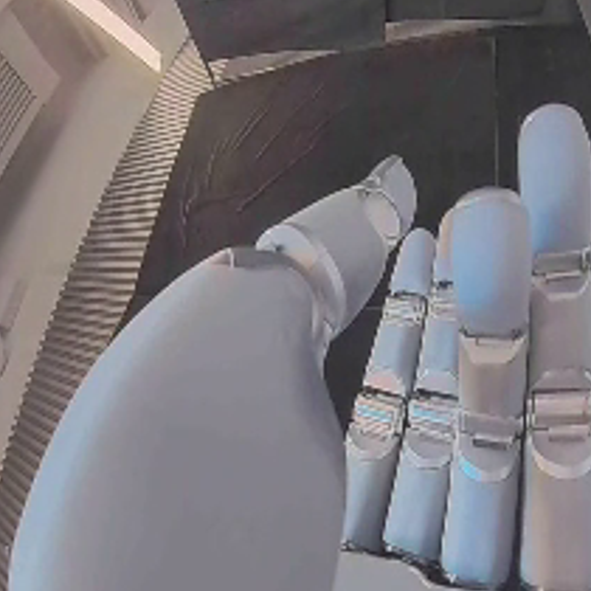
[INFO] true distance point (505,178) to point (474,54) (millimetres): 405
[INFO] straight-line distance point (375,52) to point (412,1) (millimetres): 186
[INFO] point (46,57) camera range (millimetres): 1761
